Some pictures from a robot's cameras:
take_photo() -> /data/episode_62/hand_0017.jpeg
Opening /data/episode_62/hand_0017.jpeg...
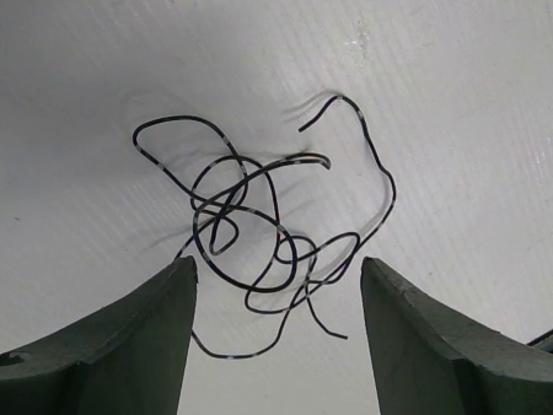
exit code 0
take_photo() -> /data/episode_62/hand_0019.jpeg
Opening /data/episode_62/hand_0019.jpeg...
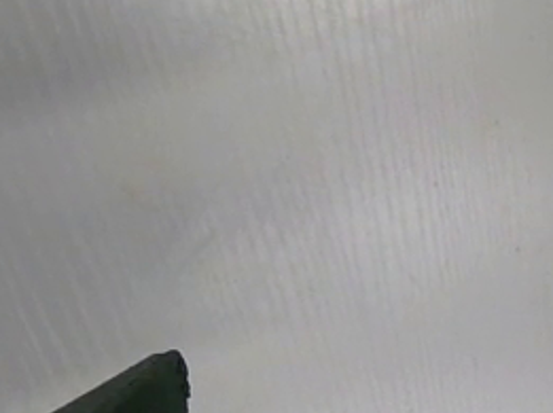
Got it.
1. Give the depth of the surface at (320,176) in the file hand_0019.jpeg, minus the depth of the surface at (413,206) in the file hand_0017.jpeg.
0.054 m
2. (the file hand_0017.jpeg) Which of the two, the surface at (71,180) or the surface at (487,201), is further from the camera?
The surface at (487,201)
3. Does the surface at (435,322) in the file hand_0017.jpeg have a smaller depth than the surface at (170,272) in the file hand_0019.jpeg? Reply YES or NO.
YES
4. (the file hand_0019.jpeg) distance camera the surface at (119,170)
0.258 m
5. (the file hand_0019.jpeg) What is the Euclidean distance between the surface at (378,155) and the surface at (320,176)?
0.020 m
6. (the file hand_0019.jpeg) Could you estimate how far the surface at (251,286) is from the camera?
0.275 m
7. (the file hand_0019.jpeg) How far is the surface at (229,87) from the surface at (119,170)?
0.041 m
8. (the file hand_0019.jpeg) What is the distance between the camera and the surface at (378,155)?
0.271 m
